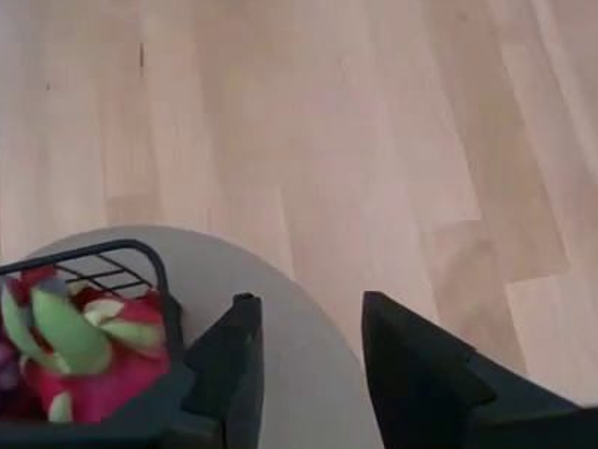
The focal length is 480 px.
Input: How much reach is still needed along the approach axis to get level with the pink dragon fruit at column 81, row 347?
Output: 0.084 m forward.
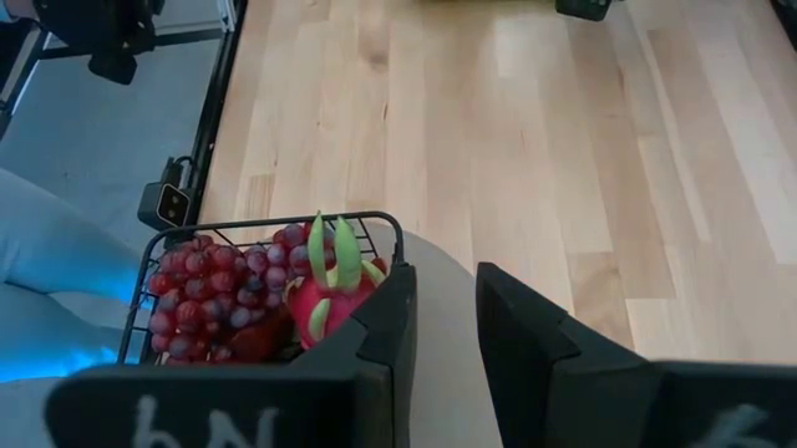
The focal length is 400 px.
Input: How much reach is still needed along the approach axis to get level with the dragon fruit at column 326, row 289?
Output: 0.166 m forward.
